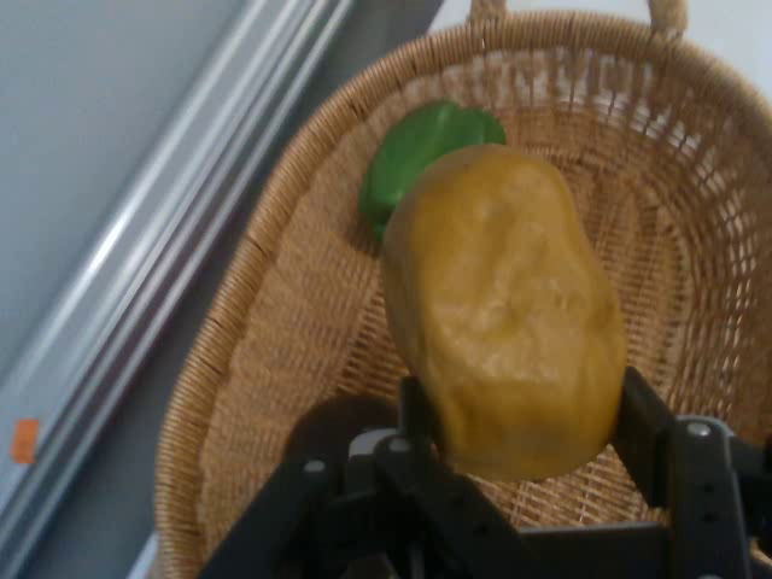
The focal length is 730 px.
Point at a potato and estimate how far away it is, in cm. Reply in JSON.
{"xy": [502, 309], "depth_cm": 15.8}
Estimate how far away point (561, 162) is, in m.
0.41
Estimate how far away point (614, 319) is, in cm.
16.7
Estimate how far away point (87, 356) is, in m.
0.46
